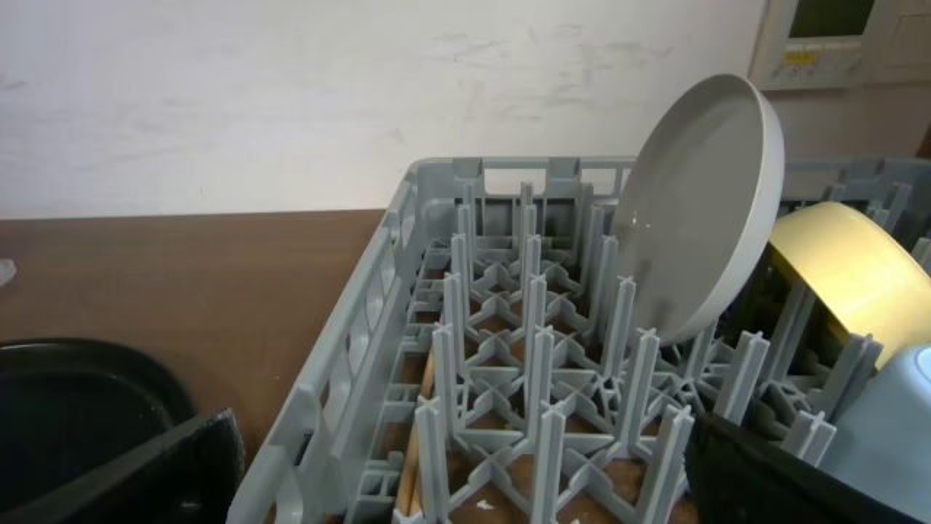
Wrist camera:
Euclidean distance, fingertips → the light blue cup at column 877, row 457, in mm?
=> Close to 216 mm.
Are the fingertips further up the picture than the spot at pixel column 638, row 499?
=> Yes.
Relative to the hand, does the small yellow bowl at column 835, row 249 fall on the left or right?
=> Right, as far as I can tell.
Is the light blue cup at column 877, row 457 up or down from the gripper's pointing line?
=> You'd move down.
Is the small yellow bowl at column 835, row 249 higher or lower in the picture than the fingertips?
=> In the picture, the small yellow bowl at column 835, row 249 appears higher than the fingertips.
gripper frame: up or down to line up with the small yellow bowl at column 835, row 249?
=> You'd move down.
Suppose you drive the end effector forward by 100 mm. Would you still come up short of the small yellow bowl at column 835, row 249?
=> Yes
